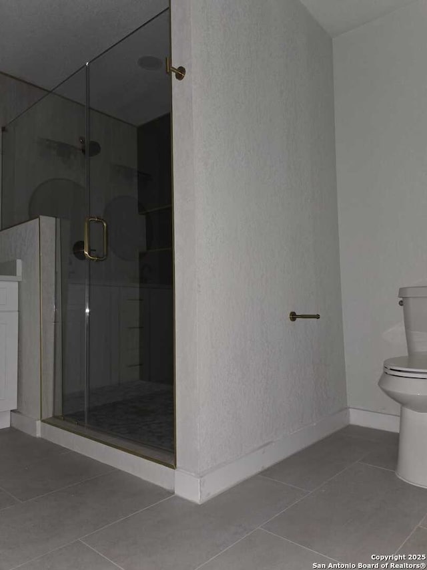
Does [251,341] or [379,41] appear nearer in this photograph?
[251,341]

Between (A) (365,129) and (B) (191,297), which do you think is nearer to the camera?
(B) (191,297)

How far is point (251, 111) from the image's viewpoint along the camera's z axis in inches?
77.2

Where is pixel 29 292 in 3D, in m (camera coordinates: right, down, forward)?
(-1.09, 0.04, 2.58)

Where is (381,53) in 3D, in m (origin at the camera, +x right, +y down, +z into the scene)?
(0.95, -1.31, 2.49)

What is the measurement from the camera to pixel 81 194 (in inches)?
95.3

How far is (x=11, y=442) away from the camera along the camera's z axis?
2.33m

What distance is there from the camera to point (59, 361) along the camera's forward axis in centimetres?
246

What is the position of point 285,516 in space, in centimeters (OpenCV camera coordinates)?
(24, 78, 147)

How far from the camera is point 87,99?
7.95 ft

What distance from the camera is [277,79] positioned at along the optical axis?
2.16m

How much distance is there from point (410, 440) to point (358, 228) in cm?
125

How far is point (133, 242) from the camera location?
2283 millimetres

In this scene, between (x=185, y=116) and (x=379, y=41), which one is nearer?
(x=185, y=116)

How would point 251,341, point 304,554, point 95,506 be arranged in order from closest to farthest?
point 304,554 < point 95,506 < point 251,341

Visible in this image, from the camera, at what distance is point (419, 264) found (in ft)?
7.64

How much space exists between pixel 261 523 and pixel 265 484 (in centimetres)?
31

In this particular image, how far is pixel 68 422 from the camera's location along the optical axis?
7.66 ft

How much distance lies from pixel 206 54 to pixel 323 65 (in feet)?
3.83

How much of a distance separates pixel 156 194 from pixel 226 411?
1.09m

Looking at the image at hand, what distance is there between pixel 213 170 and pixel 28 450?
1.65 m

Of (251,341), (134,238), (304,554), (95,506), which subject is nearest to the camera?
(304,554)

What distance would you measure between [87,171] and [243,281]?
1156mm
